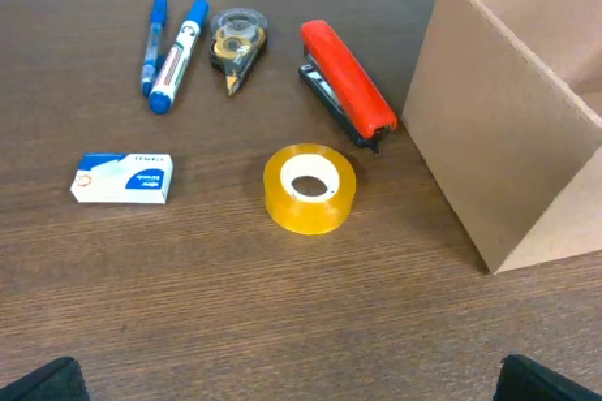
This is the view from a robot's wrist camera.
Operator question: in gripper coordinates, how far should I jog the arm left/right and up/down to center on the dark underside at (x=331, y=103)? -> The sideways and vertical offset from the gripper's axis to the dark underside at (x=331, y=103) is 1.0 inches to the right and 0.8 inches up.
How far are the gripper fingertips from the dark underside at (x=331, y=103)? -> About 9.3 inches from the dark underside at (x=331, y=103).
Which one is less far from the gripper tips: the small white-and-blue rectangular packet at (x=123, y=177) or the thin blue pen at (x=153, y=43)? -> Closest is the small white-and-blue rectangular packet.
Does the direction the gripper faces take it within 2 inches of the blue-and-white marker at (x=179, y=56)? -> Nope.
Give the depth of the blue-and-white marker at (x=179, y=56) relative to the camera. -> It's about 12.3 inches away.
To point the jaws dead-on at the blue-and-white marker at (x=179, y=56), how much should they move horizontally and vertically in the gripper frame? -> You'd move 3.4 inches to the left and 1.9 inches up.
